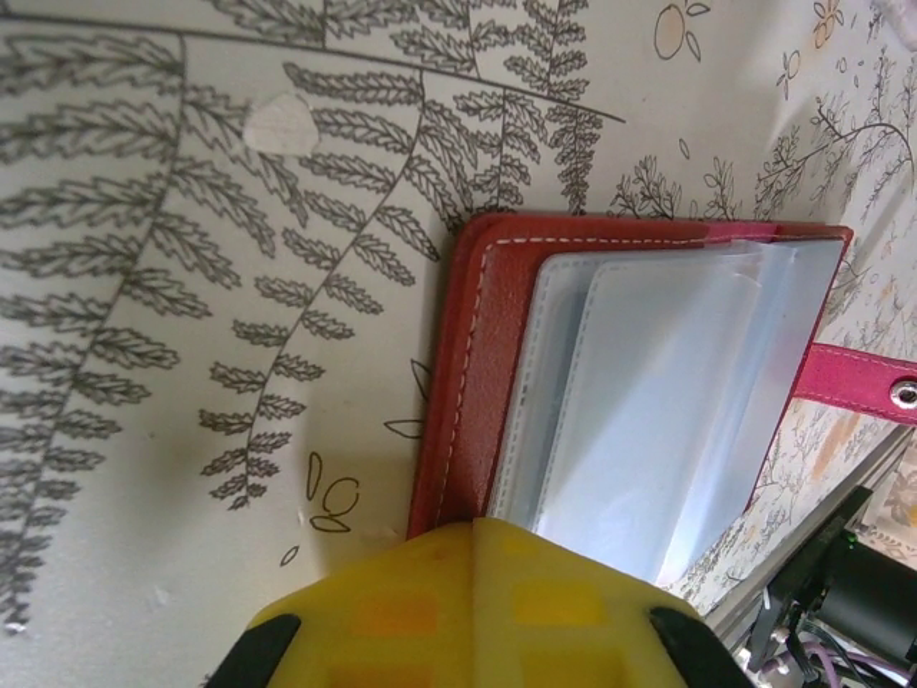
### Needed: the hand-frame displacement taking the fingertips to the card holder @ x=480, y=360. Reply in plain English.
Move the gripper 0.001 m right, 0.035 m up and 0.001 m forward.

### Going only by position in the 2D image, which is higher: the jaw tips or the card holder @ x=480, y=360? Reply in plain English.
The card holder @ x=480, y=360 is higher in the 2D image.

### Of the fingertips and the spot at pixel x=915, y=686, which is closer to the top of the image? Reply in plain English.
The fingertips are closer to the top edge than the spot at pixel x=915, y=686.

